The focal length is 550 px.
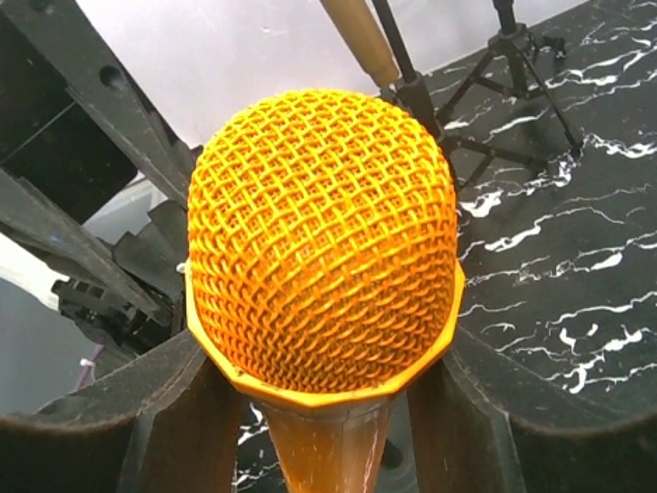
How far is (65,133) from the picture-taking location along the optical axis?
0.720 feet

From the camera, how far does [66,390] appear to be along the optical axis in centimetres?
64.2

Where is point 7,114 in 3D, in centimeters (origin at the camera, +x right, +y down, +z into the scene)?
(-11.9, -4.9, 20.1)

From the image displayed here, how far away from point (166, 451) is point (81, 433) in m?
0.025

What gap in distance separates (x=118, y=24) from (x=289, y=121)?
66.2cm

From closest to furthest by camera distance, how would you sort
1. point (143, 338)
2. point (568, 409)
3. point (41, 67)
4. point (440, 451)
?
point (568, 409) < point (440, 451) < point (41, 67) < point (143, 338)

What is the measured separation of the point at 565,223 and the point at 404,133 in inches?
18.02

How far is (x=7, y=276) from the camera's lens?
1.606 feet

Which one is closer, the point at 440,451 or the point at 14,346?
the point at 440,451

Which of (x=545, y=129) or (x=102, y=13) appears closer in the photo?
(x=545, y=129)

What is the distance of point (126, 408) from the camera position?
7.2 centimetres

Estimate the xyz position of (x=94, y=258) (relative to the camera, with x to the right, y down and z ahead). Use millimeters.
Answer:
(-85, 4, 200)

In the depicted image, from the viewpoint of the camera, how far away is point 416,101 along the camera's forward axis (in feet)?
1.458

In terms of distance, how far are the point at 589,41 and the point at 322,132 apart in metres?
0.643

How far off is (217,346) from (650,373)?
1.308 feet

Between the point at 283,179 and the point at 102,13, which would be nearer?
the point at 283,179

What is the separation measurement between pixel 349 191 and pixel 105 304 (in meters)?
0.477

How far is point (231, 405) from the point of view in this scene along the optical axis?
0.114m

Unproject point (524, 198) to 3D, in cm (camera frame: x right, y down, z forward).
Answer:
(18.9, -4.7, 52.7)

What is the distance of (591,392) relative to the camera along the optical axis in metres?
0.405

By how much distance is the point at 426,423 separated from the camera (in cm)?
10.8

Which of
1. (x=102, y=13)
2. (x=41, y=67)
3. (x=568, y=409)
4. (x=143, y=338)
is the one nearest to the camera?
(x=568, y=409)

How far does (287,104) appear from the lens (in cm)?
8.3
